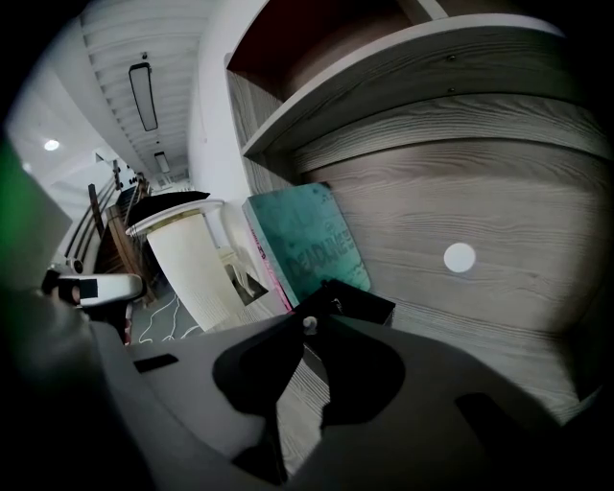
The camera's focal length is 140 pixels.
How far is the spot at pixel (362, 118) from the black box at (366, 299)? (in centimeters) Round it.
About 25 cm
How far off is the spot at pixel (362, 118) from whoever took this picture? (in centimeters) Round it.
About 17 cm
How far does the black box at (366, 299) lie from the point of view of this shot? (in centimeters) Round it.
About 15 cm
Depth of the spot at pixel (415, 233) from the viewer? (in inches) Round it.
About 8 in
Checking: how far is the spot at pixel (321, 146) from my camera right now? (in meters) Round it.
About 0.24 m
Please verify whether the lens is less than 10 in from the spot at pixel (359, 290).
Yes
